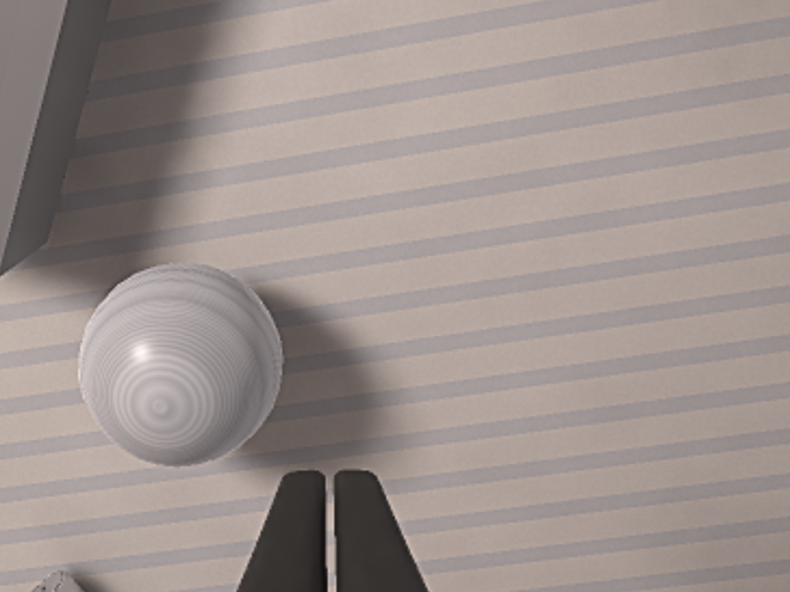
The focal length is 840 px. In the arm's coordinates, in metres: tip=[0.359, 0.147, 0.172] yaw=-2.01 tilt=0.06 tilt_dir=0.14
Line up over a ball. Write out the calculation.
Ball: pixel (181, 365)
Going straight down, the gripper lands at: (337, 265)
Error right in the image ≈ -0.029 m
Error up in the image ≈ -0.007 m
Image right, in the arm's axes = (cos(yaw), sin(yaw)) = (cos(-2.01), sin(-2.01)) = (-0.425, -0.905)
Image up, in the arm's axes = (-sin(yaw), cos(yaw)) = (0.905, -0.425)
Move = error right × image right + error up × image up = -0.029 × (-0.425, -0.905) + (-0.007) × (0.905, -0.425) = (0.006, 0.029) m
Goal = tip + move = (0.359, 0.147) + (0.006, 0.029) = (0.365, 0.176) m
Distance to move = √(0.006² + 0.029²) = 0.030 m
Lined up to begin with (within 0.02 m)? 0.030 ≥ 0.02, so no
